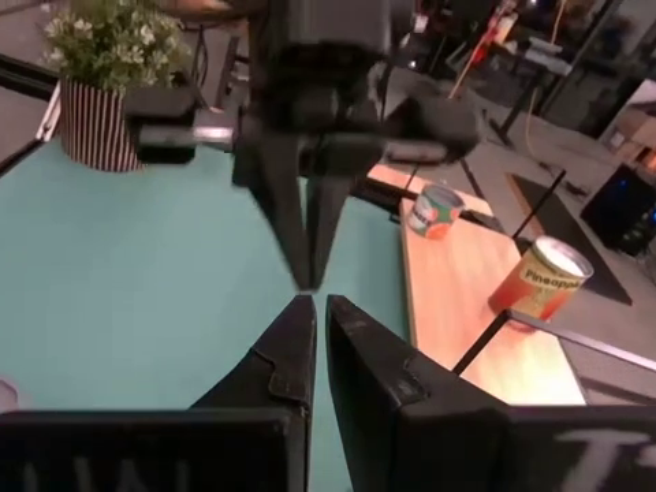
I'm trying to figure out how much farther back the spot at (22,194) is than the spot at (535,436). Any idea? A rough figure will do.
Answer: Depth difference is 438 mm.
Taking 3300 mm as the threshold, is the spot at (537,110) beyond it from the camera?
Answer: Yes.
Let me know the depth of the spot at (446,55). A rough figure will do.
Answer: About 4002 mm from the camera.
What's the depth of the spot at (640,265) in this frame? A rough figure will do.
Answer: 3341 mm.
